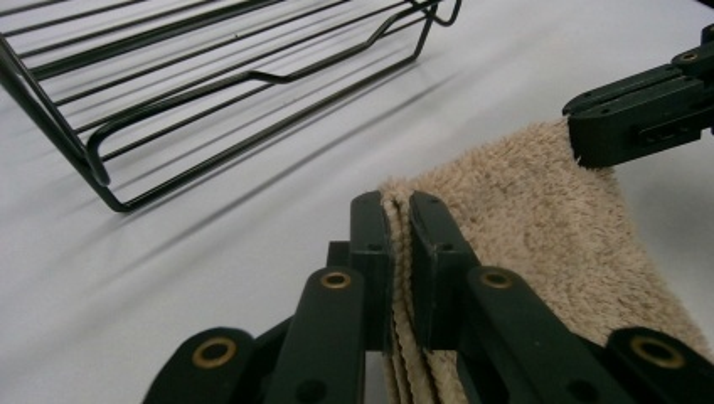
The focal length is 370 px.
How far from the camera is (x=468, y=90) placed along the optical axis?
235 millimetres

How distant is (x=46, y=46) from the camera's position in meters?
0.199

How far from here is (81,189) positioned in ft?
0.513

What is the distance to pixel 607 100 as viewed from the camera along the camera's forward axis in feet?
0.457

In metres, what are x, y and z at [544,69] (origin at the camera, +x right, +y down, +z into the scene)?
(0.137, -0.095, 0.262)

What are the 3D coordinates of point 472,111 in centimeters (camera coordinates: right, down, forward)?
(7.2, -5.5, 22.3)

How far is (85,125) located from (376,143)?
5.64 inches

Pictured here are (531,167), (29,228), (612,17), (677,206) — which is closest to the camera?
(531,167)

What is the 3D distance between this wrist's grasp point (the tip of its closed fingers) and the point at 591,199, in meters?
0.070

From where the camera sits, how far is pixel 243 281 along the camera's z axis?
145mm

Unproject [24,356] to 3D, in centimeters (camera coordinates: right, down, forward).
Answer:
(-11.0, 5.1, 12.0)

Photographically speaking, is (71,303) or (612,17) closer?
(71,303)

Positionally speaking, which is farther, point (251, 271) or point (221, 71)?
point (221, 71)

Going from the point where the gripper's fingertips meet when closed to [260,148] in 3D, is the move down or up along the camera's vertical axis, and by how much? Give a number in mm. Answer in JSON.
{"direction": "up", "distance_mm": 33}

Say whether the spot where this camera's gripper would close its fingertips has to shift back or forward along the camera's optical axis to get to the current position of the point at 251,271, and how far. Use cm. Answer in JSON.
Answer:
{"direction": "forward", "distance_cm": 3.5}

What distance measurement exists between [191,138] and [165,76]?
0.050m

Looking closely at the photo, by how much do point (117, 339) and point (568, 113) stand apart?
185 millimetres

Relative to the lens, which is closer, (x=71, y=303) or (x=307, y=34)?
(x=71, y=303)

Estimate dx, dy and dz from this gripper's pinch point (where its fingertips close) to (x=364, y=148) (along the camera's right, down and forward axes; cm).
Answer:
(-0.6, -3.4, 8.1)

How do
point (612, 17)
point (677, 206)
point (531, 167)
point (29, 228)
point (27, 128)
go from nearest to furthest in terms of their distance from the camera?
point (531, 167) → point (29, 228) → point (27, 128) → point (677, 206) → point (612, 17)

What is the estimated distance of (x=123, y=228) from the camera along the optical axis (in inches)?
5.89

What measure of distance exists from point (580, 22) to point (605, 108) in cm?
23.5

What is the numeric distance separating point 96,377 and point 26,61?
174mm

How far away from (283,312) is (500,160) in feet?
0.316

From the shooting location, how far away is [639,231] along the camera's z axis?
190 millimetres

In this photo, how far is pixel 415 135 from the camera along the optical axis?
205mm

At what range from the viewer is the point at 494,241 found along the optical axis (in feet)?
0.357
